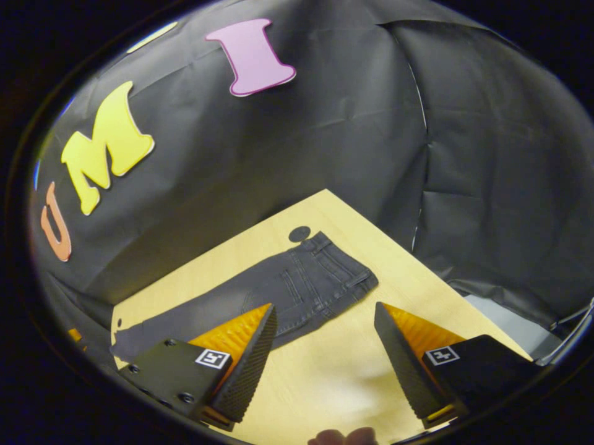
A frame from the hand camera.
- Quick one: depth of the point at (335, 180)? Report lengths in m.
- 0.526 metres
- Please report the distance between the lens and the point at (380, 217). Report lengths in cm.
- 64.3 centimetres
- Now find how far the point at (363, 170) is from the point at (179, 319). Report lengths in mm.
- 637 millimetres
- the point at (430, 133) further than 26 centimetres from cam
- yes
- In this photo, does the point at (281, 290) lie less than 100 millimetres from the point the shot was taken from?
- no
